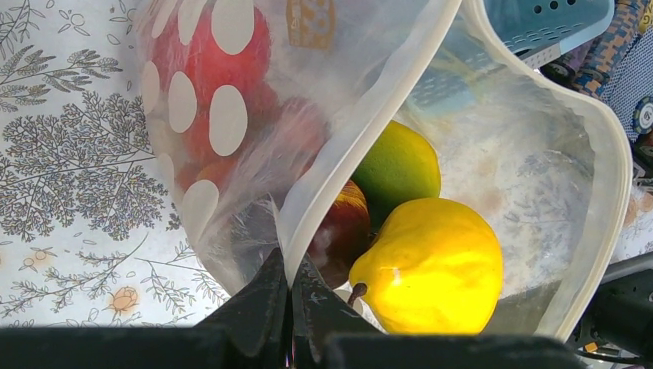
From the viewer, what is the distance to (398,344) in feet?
0.11

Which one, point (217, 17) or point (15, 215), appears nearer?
point (217, 17)

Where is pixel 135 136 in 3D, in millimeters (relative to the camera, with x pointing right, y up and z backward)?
(-139, 35, -304)

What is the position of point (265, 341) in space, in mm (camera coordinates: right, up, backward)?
(-10, -26, -71)

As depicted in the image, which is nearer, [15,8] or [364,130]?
[364,130]

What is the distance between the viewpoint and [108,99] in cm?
29.4

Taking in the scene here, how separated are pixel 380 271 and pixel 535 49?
0.26 meters

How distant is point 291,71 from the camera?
140 millimetres

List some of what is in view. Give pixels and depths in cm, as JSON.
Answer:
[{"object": "whitish zipper strip", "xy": [376, 108], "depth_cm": 10.7}]

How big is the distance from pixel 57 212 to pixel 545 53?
1.247ft

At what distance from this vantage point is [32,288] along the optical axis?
289 mm

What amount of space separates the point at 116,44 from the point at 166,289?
185 mm

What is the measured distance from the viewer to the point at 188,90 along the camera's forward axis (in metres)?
0.19

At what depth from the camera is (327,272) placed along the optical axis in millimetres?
188

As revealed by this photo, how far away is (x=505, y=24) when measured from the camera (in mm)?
420

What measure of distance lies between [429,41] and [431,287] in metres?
0.11

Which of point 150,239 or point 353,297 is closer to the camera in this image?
point 353,297

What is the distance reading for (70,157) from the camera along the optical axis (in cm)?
28.8
